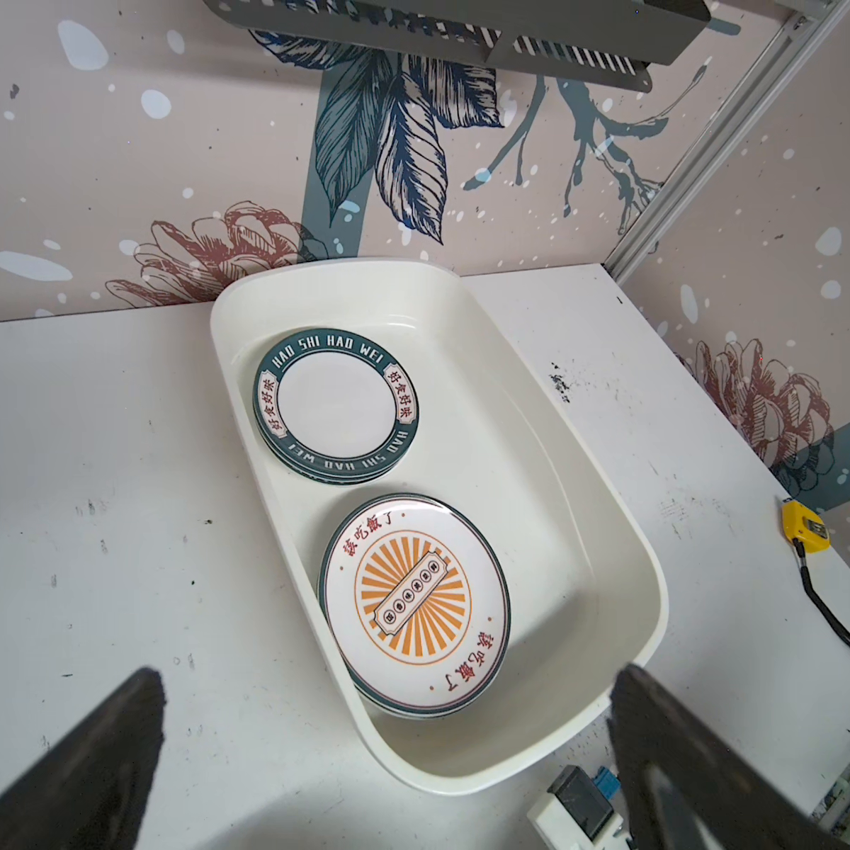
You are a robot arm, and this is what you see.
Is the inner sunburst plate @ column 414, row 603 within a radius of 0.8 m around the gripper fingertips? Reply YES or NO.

YES

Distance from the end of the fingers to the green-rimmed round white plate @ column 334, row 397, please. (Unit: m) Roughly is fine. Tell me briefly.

Something like 0.44 m.

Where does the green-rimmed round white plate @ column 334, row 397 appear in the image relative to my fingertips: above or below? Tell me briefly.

The green-rimmed round white plate @ column 334, row 397 appears above the fingertips in the image.

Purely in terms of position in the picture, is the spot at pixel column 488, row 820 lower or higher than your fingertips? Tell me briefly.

In the picture, the spot at pixel column 488, row 820 appears lower than the fingertips.

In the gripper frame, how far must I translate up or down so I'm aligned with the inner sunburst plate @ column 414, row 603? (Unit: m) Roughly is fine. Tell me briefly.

Move 0.25 m down.

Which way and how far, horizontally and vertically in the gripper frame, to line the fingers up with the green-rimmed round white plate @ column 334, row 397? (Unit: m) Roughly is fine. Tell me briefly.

Go 0.06 m to the left and 0.13 m down.

